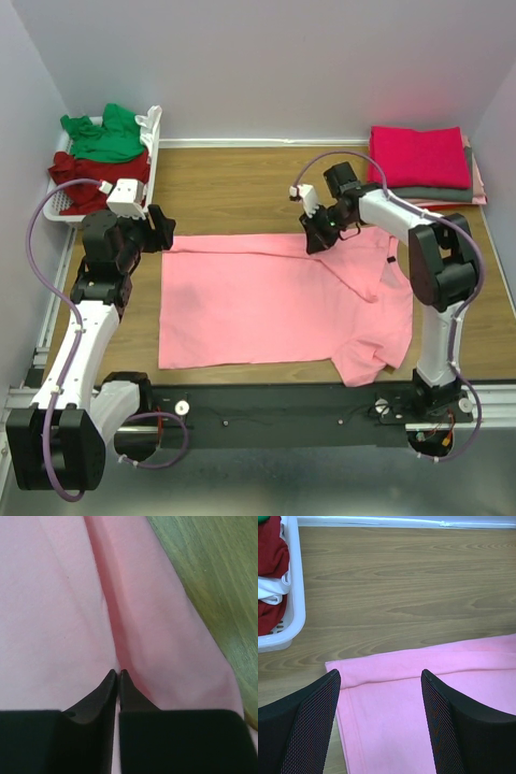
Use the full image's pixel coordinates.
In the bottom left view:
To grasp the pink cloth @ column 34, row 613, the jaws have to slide left.
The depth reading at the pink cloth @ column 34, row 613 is 17.5 cm.
